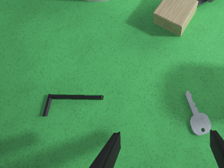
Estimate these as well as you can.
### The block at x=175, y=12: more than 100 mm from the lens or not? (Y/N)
Y

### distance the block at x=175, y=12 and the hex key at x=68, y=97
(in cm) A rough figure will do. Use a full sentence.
Taking depth into account, the block at x=175, y=12 and the hex key at x=68, y=97 are 16 cm apart.

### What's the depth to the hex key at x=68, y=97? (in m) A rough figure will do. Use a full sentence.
The depth of the hex key at x=68, y=97 is 0.24 m.

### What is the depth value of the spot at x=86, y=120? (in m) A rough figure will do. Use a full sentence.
From where the picture was taken, the spot at x=86, y=120 is about 0.23 m away.

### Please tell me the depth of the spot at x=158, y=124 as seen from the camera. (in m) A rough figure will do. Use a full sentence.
The distance between the lens and the spot at x=158, y=124 is 0.21 m.

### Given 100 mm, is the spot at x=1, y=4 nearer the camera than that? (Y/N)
N

